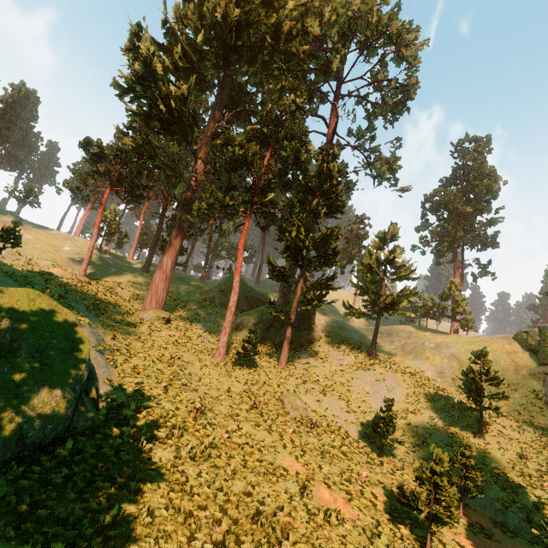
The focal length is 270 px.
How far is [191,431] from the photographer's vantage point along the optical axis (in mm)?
12086

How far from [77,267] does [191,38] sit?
2997 cm

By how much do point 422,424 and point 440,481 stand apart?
12.5 meters

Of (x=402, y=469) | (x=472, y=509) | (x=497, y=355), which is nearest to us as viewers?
(x=472, y=509)

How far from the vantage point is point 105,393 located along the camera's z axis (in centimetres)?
1259

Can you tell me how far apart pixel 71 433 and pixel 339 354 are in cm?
2653

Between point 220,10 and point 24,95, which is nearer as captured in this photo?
point 220,10

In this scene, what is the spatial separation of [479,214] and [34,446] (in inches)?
2701

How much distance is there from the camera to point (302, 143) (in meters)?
29.0

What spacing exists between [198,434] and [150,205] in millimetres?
78915

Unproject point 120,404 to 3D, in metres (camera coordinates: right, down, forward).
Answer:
(-6.96, 5.92, 12.41)

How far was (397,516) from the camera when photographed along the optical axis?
11594 millimetres

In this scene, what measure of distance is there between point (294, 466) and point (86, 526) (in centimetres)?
813

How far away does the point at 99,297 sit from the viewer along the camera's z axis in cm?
2342

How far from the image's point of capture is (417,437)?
19891 millimetres

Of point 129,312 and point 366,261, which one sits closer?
point 129,312

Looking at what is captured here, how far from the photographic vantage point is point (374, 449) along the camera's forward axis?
18.1 m

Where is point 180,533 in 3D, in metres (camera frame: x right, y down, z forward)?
(-2.74, 7.59, 8.01)

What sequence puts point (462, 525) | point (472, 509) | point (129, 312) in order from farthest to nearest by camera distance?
point (129, 312), point (472, 509), point (462, 525)

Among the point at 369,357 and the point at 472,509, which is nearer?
the point at 472,509

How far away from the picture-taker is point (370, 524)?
33.3 feet

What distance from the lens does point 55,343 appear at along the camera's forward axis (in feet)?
34.0

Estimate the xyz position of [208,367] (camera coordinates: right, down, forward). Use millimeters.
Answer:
(-4826, 6908, 20188)
